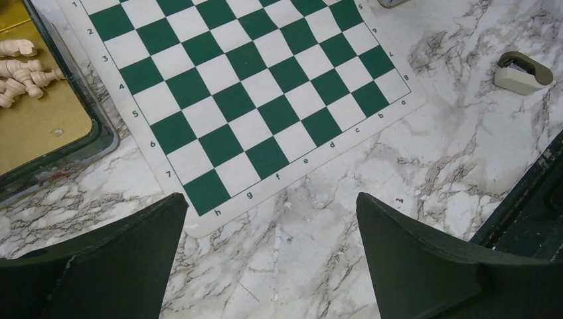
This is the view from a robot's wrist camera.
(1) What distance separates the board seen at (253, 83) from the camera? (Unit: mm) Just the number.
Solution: 334
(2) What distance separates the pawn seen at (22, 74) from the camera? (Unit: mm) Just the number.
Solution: 281
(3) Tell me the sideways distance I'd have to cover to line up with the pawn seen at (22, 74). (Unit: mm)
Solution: 250 to the left
